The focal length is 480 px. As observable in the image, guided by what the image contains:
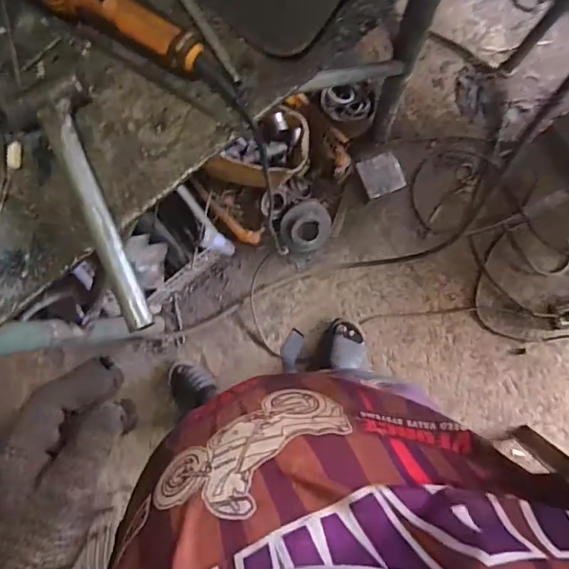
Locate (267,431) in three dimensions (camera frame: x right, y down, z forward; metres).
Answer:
(-0.011, 0.091, 0.313)

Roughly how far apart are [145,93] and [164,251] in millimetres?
758

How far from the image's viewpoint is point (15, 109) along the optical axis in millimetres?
413

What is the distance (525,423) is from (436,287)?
39.8 cm

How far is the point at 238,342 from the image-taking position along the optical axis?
51.67 inches

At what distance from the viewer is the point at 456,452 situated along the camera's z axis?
342mm

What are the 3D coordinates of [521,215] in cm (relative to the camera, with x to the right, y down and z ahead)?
(61.9, -18.7, 125.1)

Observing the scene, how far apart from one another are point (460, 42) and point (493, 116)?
0.830 ft

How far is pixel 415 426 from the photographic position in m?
0.350

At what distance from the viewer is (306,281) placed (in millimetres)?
1297

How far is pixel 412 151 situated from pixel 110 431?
1150 millimetres

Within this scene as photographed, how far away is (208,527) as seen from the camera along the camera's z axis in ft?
0.893

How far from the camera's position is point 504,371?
127.1 cm

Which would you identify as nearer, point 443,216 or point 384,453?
point 384,453

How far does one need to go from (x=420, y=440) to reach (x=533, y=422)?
1.086m

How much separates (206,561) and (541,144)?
4.280ft

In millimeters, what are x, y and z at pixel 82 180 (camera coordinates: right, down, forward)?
(-177, -93, 408)

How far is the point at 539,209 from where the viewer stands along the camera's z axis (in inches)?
49.12

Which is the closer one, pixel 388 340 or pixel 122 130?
pixel 122 130

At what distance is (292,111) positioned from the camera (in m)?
1.127

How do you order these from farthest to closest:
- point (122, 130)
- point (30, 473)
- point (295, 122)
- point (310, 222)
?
point (310, 222) → point (295, 122) → point (122, 130) → point (30, 473)

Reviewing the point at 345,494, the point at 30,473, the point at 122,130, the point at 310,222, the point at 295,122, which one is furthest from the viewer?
the point at 310,222

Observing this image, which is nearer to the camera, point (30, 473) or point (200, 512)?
point (200, 512)
